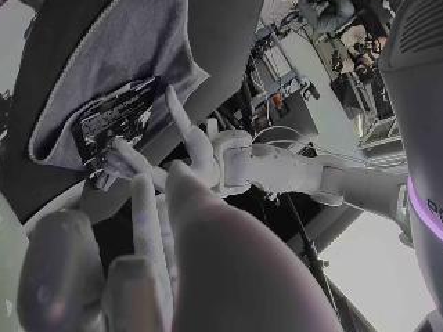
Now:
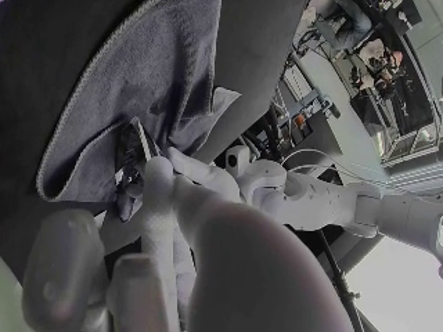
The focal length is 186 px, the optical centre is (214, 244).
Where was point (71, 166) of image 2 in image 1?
[57, 134]
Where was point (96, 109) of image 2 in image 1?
[79, 86]
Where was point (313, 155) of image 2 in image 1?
[287, 132]
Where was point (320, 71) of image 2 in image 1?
[301, 52]
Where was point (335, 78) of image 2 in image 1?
[316, 60]
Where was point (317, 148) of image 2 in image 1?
[291, 126]
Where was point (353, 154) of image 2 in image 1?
[330, 134]
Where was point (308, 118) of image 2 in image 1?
[285, 97]
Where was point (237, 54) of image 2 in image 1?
[203, 36]
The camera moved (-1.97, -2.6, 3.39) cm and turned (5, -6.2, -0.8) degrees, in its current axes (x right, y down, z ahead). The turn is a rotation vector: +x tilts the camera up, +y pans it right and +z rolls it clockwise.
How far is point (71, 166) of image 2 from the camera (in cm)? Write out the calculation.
Match in image 1: (57, 134)
Lens distortion: too large to triangulate
Depth ≈ 14.4 cm
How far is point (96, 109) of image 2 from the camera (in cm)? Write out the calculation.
Match in image 1: (79, 86)
Lens distortion: too large to triangulate
Depth ≈ 12.2 cm
